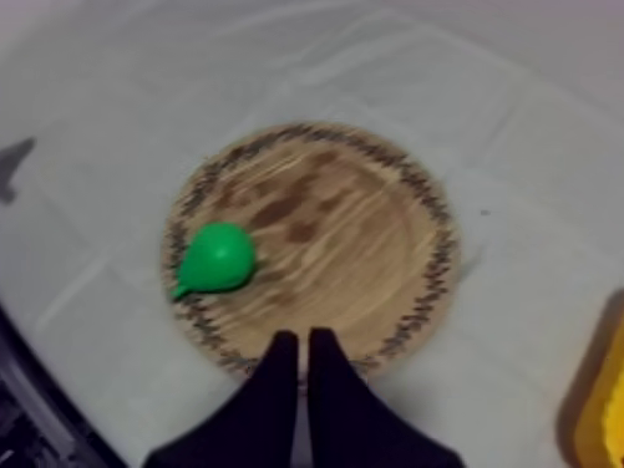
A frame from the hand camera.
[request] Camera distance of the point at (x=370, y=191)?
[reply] 51.7 centimeters
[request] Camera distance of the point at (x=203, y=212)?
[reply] 51.3 centimeters
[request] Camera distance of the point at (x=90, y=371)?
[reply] 44.3 centimeters
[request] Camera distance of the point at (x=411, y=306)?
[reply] 45.0 centimeters
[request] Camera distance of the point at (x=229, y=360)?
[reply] 43.5 centimeters
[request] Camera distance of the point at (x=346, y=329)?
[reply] 44.8 centimeters
